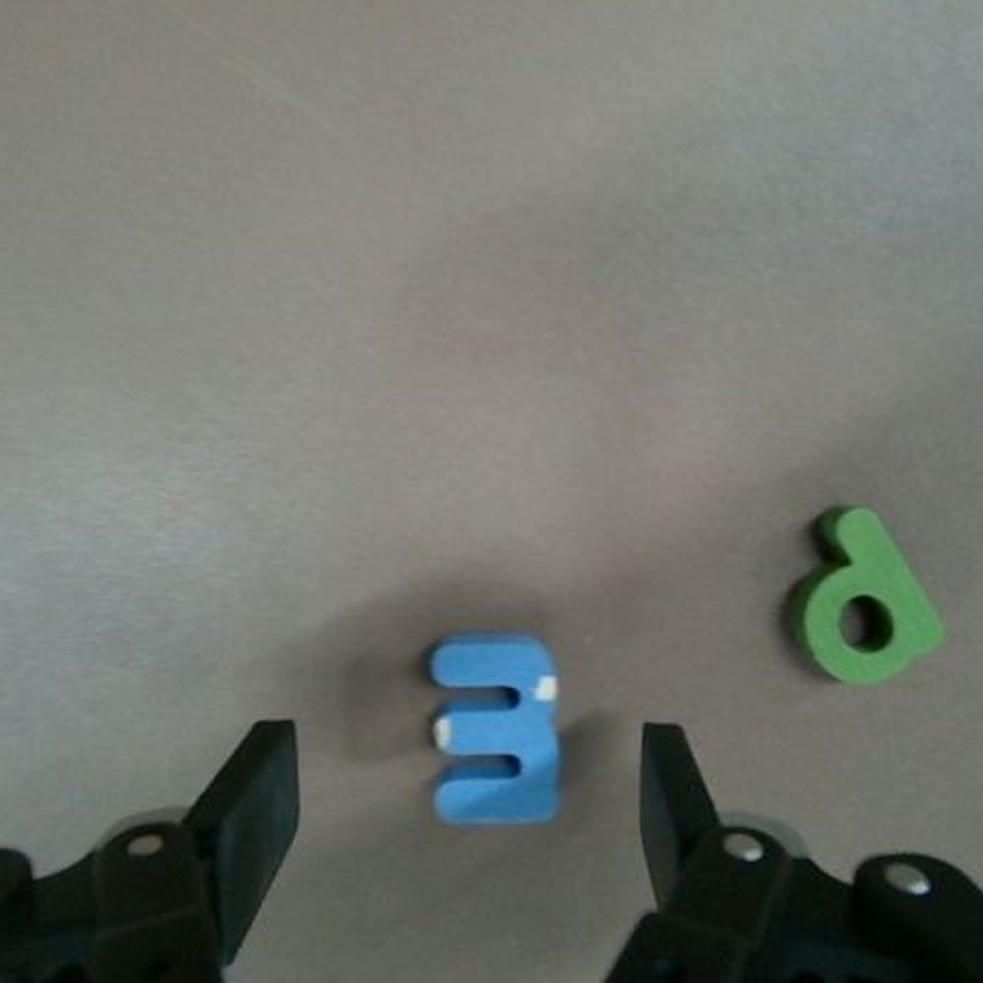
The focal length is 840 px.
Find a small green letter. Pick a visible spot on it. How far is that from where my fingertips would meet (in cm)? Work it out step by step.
Where the fingertips would meet: at (466, 789), depth: about 16.4 cm
Small green letter: at (866, 571), depth: about 16.1 cm
Forward = object depth - fingertip depth = 16.1 - 16.4 = -0.3 cm
Right of the fingertips: about 7.7 cm
Down from the fingertips: about -4.3 cm
Distance = sqrt(forward^2 + right^2 + down^2) = sqrt((-0.3)^2 + 7.7^2 + (-4.3)^2) = 8.8 cm
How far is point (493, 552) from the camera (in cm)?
16.7
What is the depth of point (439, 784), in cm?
16.6
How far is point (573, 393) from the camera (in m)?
0.164
